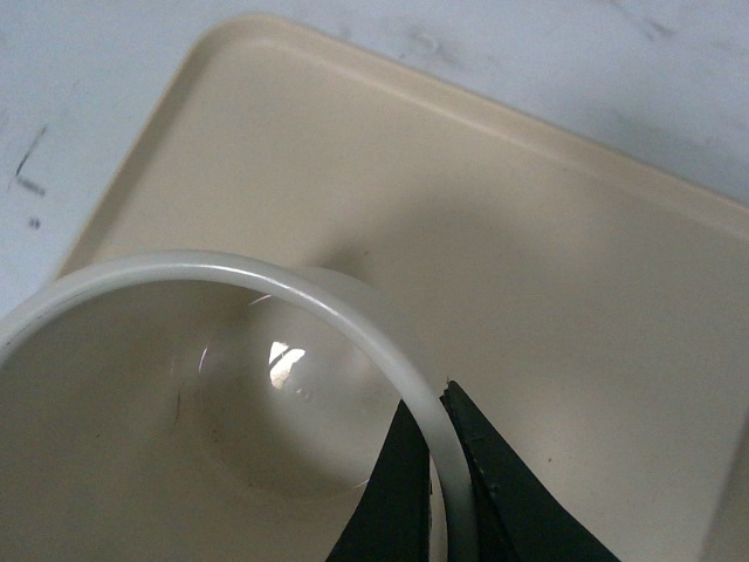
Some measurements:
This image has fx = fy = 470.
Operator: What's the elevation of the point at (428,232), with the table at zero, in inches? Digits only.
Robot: 0.0
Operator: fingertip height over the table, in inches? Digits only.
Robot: 3.9
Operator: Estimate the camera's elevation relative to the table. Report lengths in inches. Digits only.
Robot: 8.0
